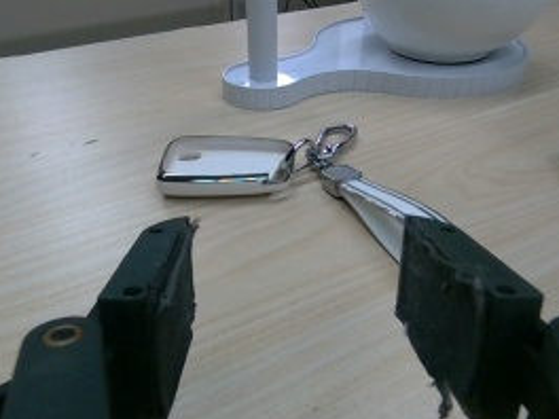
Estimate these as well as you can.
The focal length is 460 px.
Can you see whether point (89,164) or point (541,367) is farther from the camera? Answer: Point (89,164) is further away.
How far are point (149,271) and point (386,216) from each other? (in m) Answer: I'd say 0.129 meters.
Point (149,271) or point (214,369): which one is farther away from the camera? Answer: It's point (214,369).
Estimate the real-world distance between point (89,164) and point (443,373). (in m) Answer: Best guess: 0.224 meters.
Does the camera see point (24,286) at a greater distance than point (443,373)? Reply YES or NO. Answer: YES
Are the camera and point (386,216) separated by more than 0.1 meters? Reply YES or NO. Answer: YES
